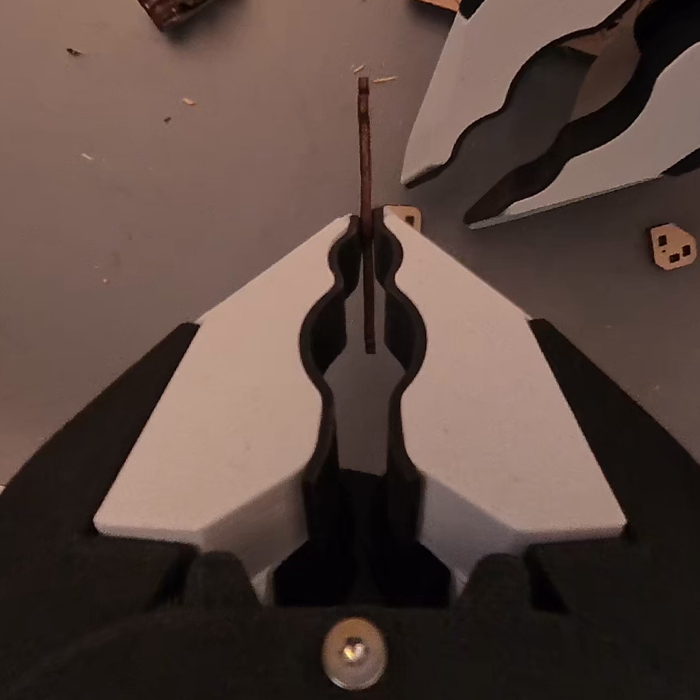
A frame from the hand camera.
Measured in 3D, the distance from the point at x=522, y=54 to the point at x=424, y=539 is 4.5 in.
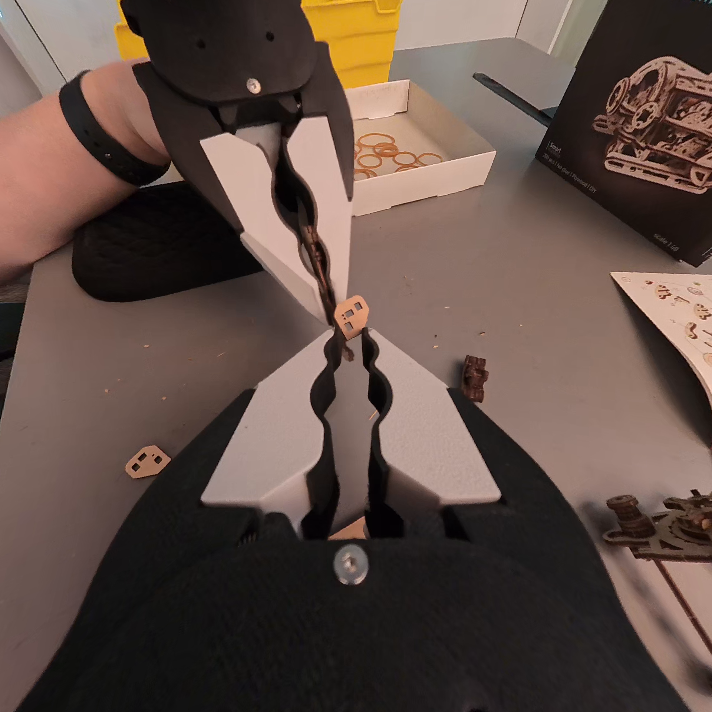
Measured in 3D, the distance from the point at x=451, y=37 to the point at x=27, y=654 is 139.6 in.
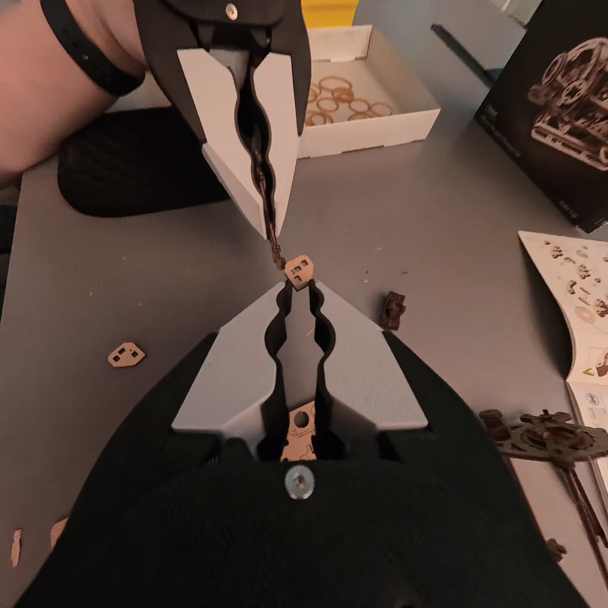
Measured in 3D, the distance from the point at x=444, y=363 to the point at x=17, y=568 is 11.3 in.
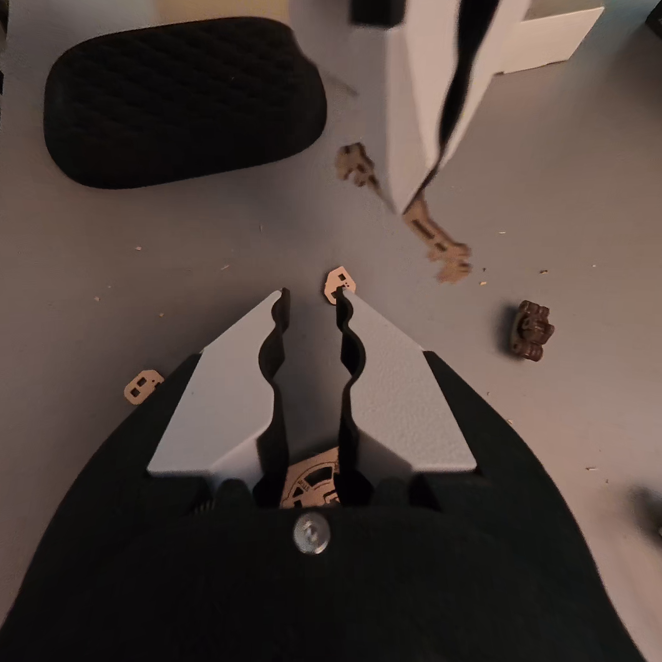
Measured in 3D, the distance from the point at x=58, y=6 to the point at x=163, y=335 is 12.2 in.
